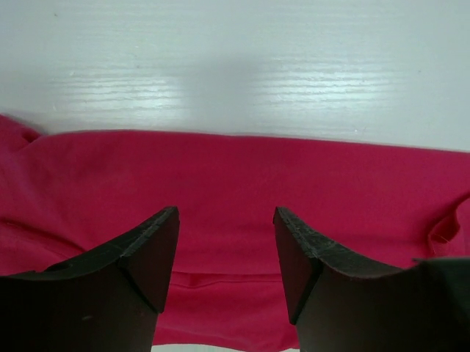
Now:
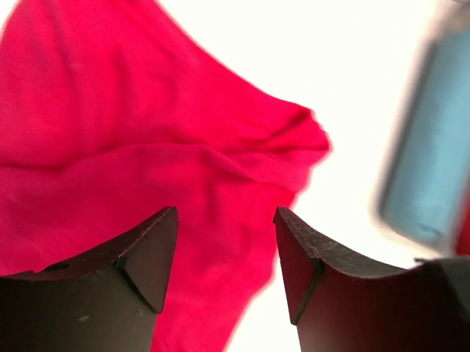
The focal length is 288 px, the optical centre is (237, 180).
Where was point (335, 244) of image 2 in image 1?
on the gripper
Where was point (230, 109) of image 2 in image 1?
out of view
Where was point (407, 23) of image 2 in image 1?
out of view
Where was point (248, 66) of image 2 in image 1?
out of view
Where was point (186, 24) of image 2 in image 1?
out of view
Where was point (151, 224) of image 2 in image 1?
on the gripper
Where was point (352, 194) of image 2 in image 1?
out of view
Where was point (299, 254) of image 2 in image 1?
on the gripper
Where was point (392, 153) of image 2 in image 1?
out of view
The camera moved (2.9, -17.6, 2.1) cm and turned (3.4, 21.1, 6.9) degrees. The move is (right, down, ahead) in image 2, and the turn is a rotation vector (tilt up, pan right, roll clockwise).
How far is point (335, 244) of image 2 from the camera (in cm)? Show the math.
Same point in image 1: it moves with the camera, so can't triangulate
Depth by eye ~ 9.2 cm
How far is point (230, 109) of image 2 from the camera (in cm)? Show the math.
Same point in image 1: out of view, so can't triangulate
Depth by eye ~ 19.8 cm
